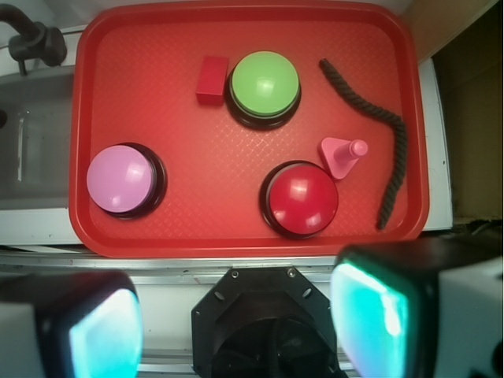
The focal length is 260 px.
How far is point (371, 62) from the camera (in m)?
0.312
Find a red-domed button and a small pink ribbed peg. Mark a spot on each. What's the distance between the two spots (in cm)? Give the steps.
Red-domed button: pixel (301, 197), depth ≈ 26.3 cm
Small pink ribbed peg: pixel (344, 153), depth ≈ 27.3 cm
Offset across the image ≈ 6.7 cm
Depth offset = 27.3 − 26.3 = 1.0 cm
Distance = √(offset across the image² + depth offset²) = √(6.7² + 1.0²) = 6.8 cm
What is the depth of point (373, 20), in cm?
31.2
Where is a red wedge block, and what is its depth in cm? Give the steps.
Pixel: (212, 78)
Opposite edges: (208, 105), (214, 56)
Size in the image = √((214 − 208)² + (105 − 56)²) = 49 px
Physical size ≈ 5.8 cm
Distance from the camera = focal length × physical size ÷ size in the image = 260 × 5.8 ÷ 49 = 30.8 cm
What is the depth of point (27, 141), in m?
0.299
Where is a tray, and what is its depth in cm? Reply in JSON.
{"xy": [165, 228], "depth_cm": 29.0}
